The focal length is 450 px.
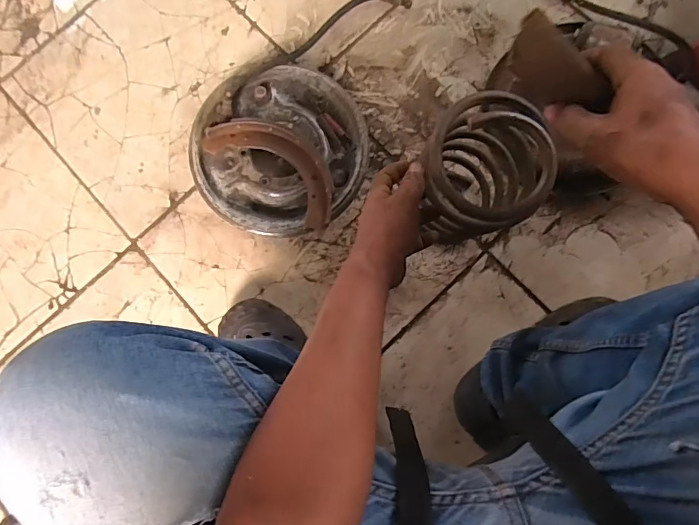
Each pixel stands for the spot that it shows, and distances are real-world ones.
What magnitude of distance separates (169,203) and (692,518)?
0.744m

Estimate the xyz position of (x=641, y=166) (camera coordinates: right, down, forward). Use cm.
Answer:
(18.9, -6.2, 29.1)

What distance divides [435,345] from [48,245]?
25.68 inches

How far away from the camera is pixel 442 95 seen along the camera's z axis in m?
0.739

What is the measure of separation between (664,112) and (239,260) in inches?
23.05

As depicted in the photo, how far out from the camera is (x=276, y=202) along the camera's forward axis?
0.712 m

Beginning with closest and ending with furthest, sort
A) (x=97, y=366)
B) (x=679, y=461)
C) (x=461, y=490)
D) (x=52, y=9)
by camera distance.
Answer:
(x=97, y=366) → (x=679, y=461) → (x=461, y=490) → (x=52, y=9)

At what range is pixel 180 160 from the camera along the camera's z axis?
0.757 metres

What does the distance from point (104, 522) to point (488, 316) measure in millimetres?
567

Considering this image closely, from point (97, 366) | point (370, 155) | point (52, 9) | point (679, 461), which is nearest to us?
point (97, 366)

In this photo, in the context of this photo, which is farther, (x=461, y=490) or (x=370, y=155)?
(x=370, y=155)

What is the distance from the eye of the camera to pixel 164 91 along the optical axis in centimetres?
77.3

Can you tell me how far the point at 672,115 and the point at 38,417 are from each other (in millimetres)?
416

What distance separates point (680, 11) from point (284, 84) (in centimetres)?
65.9

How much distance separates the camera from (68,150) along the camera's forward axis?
76.7 cm

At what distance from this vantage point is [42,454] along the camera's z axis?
24.2 centimetres

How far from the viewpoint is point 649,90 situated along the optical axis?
295 mm

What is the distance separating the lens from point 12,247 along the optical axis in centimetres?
74.2

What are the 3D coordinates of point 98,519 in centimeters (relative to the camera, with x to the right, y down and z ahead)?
(-13.8, 14.1, 24.7)

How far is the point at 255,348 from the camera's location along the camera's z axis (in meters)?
0.479

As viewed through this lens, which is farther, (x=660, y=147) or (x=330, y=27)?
(x=330, y=27)

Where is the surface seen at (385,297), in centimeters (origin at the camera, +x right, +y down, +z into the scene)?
(3.0, 3.0, 38.3)

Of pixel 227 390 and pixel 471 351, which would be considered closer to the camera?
pixel 227 390
